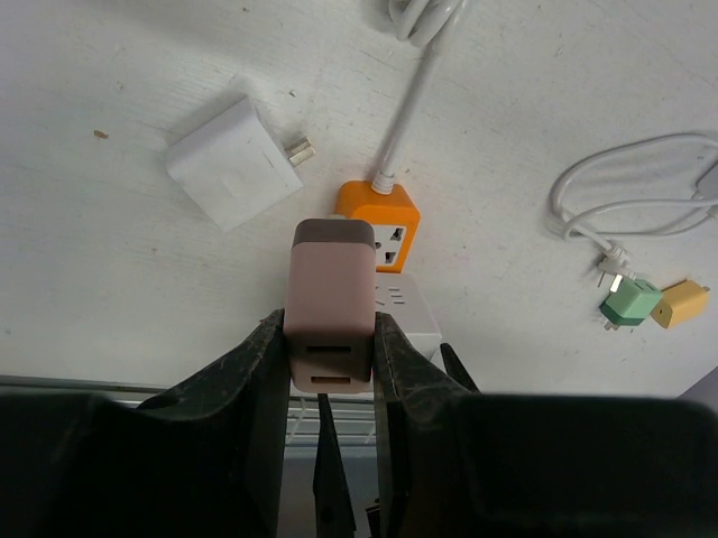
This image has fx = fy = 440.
The distance between the lens and the pink-brown plug at pixel (329,295) is 127 mm.
The distance between the lens and the spot at (574,345) is 517 mm.
The distance between the lens and the spot at (168,252) is 295 mm.
